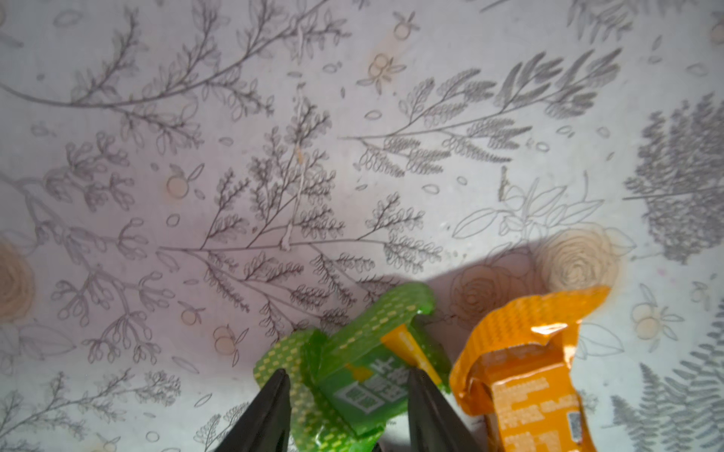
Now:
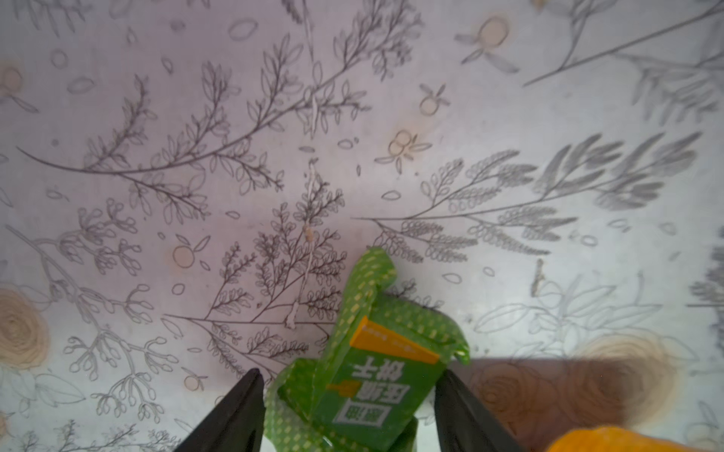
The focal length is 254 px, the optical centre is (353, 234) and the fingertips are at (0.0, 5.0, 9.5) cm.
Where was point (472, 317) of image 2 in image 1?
[450, 225]
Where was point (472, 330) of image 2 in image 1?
[451, 237]
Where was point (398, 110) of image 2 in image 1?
[375, 35]
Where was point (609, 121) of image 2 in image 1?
[551, 41]
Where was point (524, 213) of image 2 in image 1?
[488, 125]
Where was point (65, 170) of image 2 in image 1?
[52, 105]
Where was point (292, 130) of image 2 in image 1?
[280, 56]
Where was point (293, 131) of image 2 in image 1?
[281, 57]
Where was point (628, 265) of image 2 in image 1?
[575, 167]
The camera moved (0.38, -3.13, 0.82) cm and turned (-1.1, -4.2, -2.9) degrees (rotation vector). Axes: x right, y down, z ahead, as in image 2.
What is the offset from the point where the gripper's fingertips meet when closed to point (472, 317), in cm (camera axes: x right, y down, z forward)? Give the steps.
Match in image 1: (450, 225)
Lens distortion: small
Without the rotation = (450, 225) rotated by (1.1, 4.2, 2.9) degrees = (473, 225)
Parallax in y = 225 − 317 = -92 px
Pixels from centre = 225 − 234 = -9 px
Depth = (focal length × move down − pixels from centre × move ahead) ÷ parallax = (254 × (-3.13) − (-9) × 0.82) ÷ (-92) = (-795.02 − (-7.38)) ÷ (-92) = -787.64 ÷ (-92) = 8.6 cm
Right of the camera ≈ 4.0 cm
Down from the camera ≈ 2.6 cm
From the fingertips = (right, down, depth) − fingertips = (4.0, 2.6, 8.6) − (0.0, 5.0, 9.5) = (4.0, -2.4, -0.9) cm
If I closed now, would that point be between the fingertips? no
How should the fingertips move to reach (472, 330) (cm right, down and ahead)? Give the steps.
Match in image 1: (451, 237)
Lens distortion: small
Without the rotation = (451, 237) rotated by (1.1, 4.2, 2.9) degrees = (473, 238)
Parallax in y = 238 − 330 = -92 px
Pixels from centre = 238 − 234 = 4 px
Depth = (focal length × move down − pixels from centre × move ahead) ÷ parallax = (254 × (-3.13) − 4 × 0.82) ÷ (-92) = (-795.02 − 3.28) ÷ (-92) = -798.3 ÷ (-92) = 8.7 cm
Right of the camera ≈ 4.1 cm
Down from the camera ≈ 3.1 cm
From the fingertips = (right, down, depth) − fingertips = (4.1, 3.1, 8.7) − (0.0, 5.0, 9.5) = (4.1, -1.9, -0.8) cm
If I closed now, would that point be between the fingertips? no
